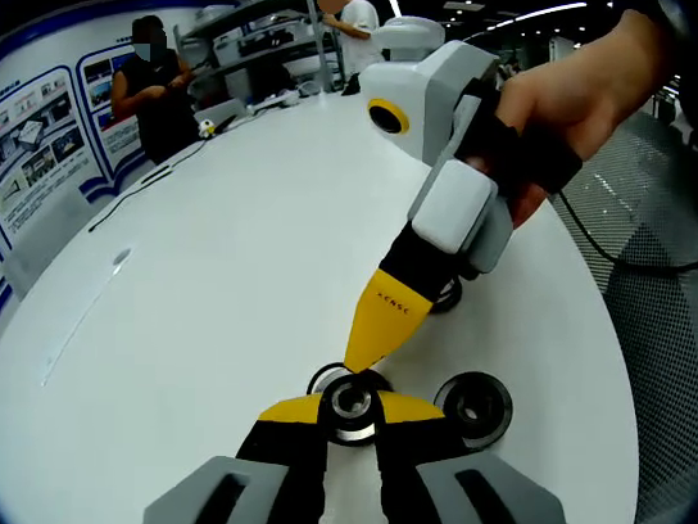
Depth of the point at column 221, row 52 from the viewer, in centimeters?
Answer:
174.0 centimeters
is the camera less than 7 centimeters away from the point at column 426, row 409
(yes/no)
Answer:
no
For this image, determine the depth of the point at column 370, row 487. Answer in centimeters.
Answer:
9.9 centimeters
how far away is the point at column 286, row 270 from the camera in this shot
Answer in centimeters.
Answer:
23.3 centimeters
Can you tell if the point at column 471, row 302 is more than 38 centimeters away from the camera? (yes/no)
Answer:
no
